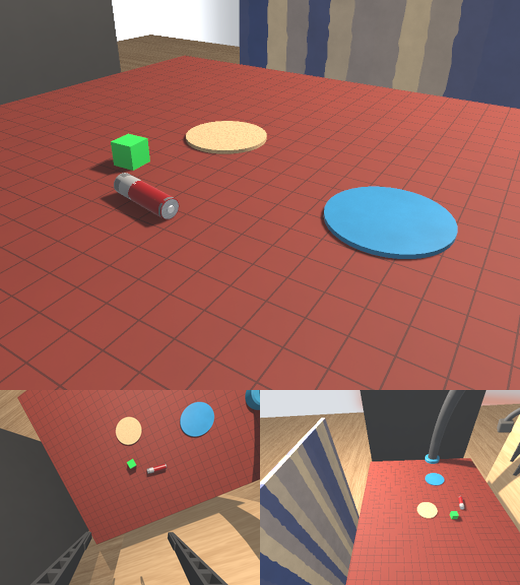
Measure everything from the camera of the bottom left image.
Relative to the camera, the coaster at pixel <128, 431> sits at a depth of 34.5 cm.
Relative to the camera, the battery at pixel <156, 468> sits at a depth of 33.8 cm.
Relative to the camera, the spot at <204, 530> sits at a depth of 45.6 cm.
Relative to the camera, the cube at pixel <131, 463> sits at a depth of 33.8 cm.
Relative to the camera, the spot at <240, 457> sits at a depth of 32.4 cm.
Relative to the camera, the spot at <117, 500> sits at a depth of 38.7 cm.
